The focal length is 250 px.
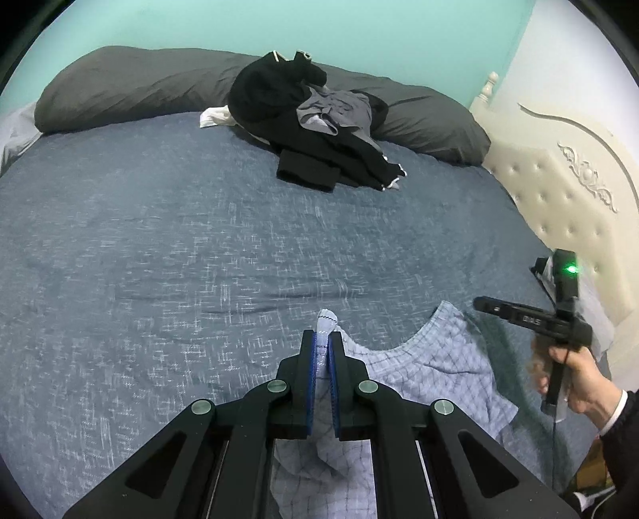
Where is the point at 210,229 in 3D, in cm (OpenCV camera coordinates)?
(-14.9, -5.7, 30.5)

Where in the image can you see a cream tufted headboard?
[566, 191]

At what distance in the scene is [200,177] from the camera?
0.37 metres

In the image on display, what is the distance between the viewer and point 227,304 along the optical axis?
0.25 m

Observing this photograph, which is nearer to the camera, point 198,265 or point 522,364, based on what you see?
point 198,265

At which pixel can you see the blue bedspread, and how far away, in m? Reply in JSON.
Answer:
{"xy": [179, 239], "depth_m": 0.280}

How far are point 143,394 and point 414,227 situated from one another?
51.3 centimetres

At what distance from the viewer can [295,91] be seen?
44.6 centimetres

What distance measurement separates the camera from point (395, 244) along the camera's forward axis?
0.42 metres

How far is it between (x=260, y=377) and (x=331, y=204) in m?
0.32

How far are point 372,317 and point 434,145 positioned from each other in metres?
0.82

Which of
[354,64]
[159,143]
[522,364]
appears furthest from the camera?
[354,64]

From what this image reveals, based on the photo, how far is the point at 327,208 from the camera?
41.8cm

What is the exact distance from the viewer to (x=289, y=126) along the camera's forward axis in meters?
0.45

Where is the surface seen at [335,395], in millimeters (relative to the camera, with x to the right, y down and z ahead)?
(5, 45, 81)

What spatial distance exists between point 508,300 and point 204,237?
0.60m

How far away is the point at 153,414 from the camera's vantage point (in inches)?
6.00

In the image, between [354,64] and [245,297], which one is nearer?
[245,297]

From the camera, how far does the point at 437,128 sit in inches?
29.19
